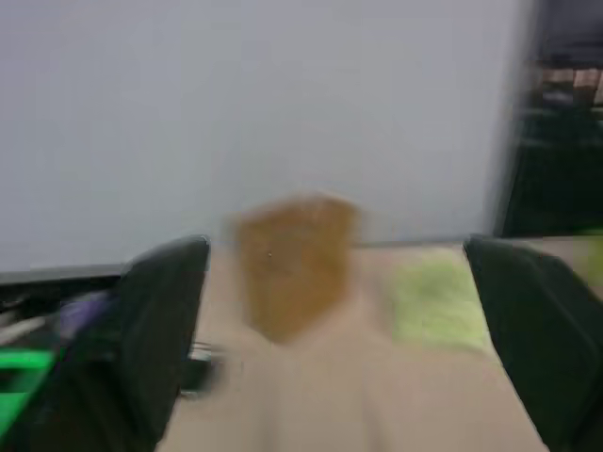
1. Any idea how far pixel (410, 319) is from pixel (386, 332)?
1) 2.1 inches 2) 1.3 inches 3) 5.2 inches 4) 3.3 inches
2)
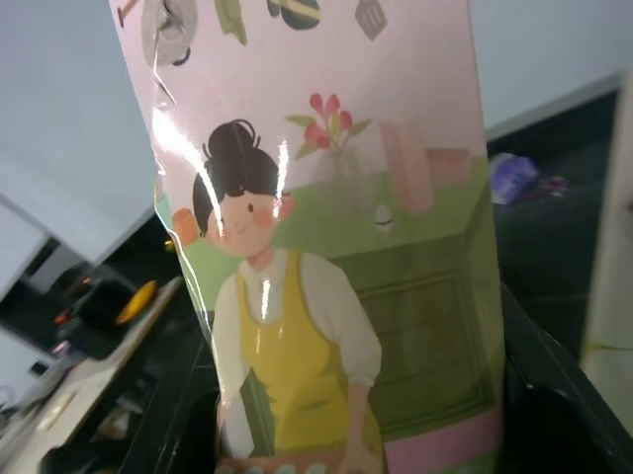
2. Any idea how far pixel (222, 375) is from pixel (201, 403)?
0.2 inches
